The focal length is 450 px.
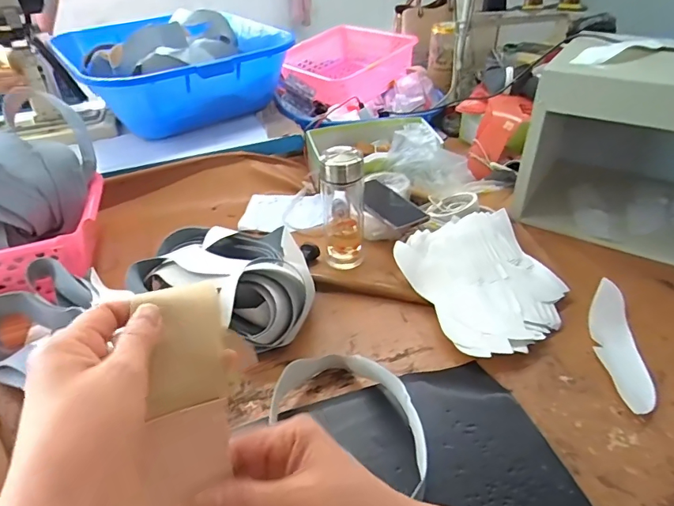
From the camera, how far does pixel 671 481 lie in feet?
1.521

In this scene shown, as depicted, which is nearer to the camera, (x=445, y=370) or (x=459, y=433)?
(x=459, y=433)

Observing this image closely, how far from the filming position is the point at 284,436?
28.4 cm

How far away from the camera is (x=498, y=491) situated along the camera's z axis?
1.474 ft

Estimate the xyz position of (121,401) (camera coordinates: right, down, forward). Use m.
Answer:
(-0.102, 0.070, 0.212)

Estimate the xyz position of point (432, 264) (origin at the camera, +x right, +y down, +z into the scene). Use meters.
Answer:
(0.150, 0.018, 0.704)

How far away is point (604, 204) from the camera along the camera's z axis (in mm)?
849

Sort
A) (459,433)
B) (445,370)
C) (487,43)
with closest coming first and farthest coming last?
(459,433)
(445,370)
(487,43)

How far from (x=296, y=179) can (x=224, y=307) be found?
498 mm

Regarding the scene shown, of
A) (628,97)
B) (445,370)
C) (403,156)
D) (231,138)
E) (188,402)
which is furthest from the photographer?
(231,138)

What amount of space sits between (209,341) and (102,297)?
388 mm

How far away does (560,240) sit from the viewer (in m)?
0.770

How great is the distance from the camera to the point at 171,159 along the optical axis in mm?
980

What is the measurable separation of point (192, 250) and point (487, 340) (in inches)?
17.55

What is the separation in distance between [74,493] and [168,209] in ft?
2.703

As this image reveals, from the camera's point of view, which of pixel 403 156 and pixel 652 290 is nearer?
pixel 652 290

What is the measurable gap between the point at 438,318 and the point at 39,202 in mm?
634

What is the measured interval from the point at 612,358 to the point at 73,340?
0.607 meters

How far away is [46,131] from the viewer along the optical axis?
104.2 cm

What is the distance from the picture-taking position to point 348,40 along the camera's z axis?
150.6 cm

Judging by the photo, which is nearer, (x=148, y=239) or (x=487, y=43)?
(x=148, y=239)

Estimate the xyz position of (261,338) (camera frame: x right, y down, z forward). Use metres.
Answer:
(-0.101, 0.114, 0.598)

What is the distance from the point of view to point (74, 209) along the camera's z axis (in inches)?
29.23
